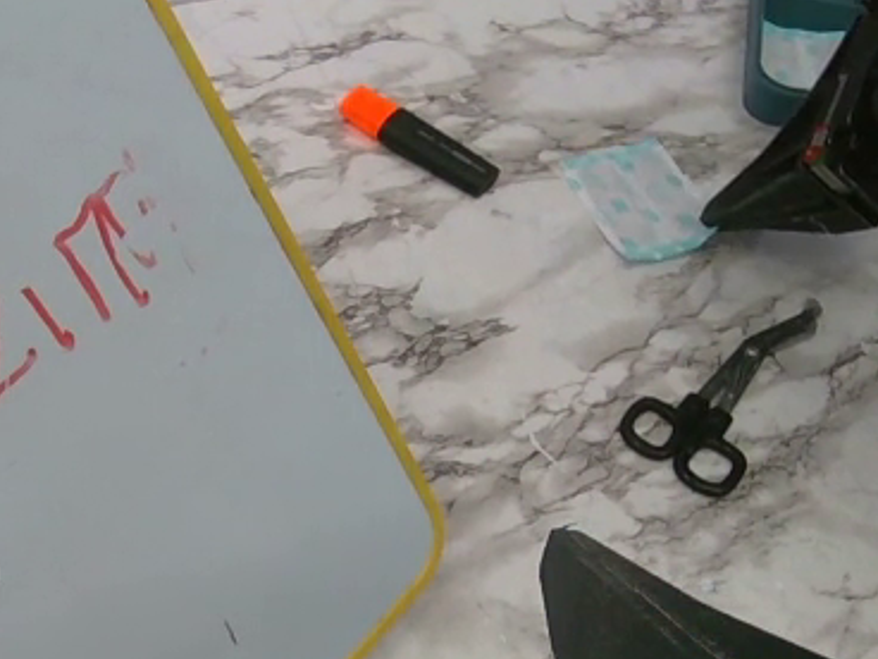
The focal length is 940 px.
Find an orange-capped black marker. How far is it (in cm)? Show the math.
Pixel: (366, 111)
Opposite edges: (347, 98), (491, 188)
Apparent span = √((491 - 347)² + (188 - 98)²) = 170 px
True span ≈ 10.7 cm
Distance = focal length × true span / apparent span = 940 × 10.7 / 170 = 59.2 cm
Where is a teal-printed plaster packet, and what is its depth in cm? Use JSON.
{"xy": [638, 194], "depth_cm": 55.0}
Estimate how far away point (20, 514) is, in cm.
28.5
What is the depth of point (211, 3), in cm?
64.6
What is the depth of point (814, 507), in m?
0.444
